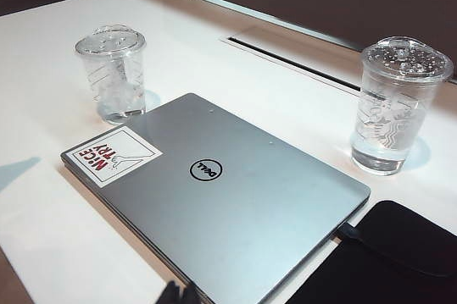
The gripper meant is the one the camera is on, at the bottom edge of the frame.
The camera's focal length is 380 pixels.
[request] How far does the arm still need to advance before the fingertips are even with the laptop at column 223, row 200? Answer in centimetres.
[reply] 27.8 centimetres forward.
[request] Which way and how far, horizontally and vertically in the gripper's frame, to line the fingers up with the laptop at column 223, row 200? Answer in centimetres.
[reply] 0.8 centimetres right and 19.6 centimetres down.
